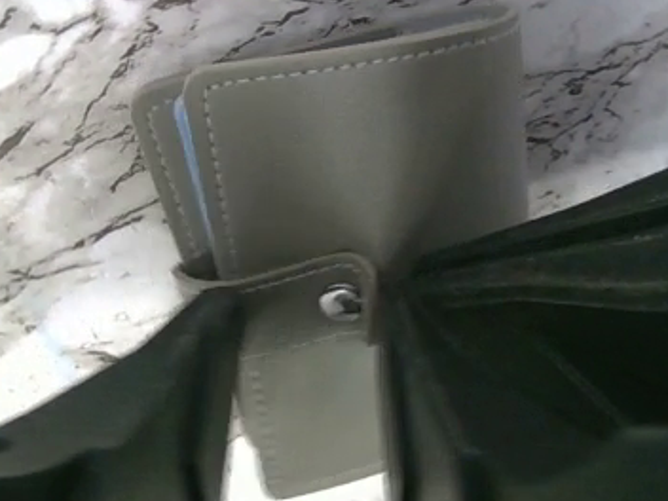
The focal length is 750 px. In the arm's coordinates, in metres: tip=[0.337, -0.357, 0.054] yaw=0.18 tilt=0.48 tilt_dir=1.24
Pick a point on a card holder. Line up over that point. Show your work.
Card holder: pixel (312, 166)
Spot straight below the gripper: (306, 301)
Gap right in the picture ≈ 0.001 m
Gap up in the picture ≈ 0.029 m
Picture right, in the arm's axes = (cos(yaw), sin(yaw)) = (cos(0.18), sin(0.18)) = (0.984, 0.179)
Picture up, in the arm's axes = (-sin(yaw), cos(yaw)) = (-0.179, 0.984)
Move = gap right * picture right + gap up * picture up = 0.001 * (0.984, 0.179) + 0.029 * (-0.179, 0.984) = (-0.004, 0.029) m
Goal = tip + move = (0.337, -0.357) + (-0.004, 0.029) = (0.333, -0.328) m
Distance to move = sqrt((-0.004)^2 + 0.029^2) = 0.029 m
Already lined up (within 0.02 m)? 0.029 >= 0.02, so no
